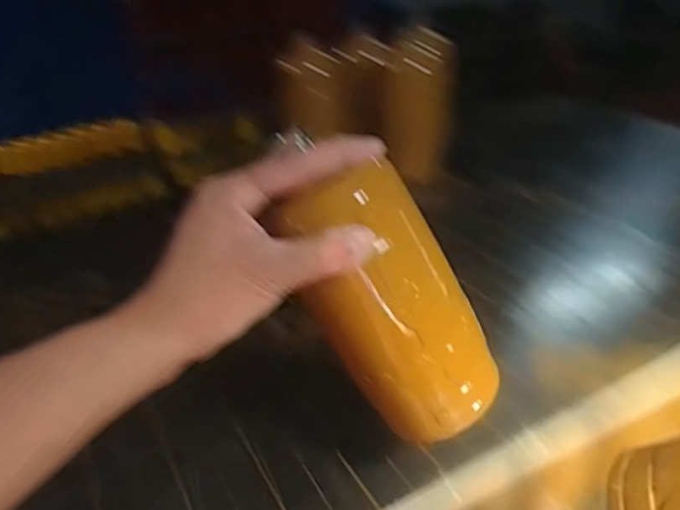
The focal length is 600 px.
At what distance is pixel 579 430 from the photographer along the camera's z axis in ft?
1.421

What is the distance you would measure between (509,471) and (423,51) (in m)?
0.601

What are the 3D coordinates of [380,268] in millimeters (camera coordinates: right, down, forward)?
(21, 7, 306)

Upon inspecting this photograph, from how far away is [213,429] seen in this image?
44.1 centimetres

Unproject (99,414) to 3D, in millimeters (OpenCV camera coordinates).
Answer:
(-117, 77, 290)

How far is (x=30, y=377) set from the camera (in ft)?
0.886

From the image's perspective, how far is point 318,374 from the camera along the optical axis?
485 millimetres

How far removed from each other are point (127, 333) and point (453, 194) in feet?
2.218

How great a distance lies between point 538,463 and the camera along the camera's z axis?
414 mm

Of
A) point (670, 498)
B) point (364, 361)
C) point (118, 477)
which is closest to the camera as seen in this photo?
point (670, 498)

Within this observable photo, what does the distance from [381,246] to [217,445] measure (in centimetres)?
22.5

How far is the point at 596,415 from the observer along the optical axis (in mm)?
441

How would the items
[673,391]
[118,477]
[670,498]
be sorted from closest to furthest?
[670,498]
[118,477]
[673,391]

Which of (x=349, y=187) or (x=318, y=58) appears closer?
(x=349, y=187)

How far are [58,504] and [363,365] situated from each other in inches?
9.32

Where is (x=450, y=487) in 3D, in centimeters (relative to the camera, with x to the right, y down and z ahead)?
(7.2, 15.1, 39.3)

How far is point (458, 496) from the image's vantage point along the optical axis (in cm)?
39.2

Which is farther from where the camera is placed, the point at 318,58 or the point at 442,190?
the point at 442,190

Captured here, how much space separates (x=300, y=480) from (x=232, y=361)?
10.2 centimetres

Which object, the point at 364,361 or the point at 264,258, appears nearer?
the point at 264,258

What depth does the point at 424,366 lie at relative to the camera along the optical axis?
1.085 feet

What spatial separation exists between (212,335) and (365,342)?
0.083 m

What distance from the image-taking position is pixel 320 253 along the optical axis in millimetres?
289
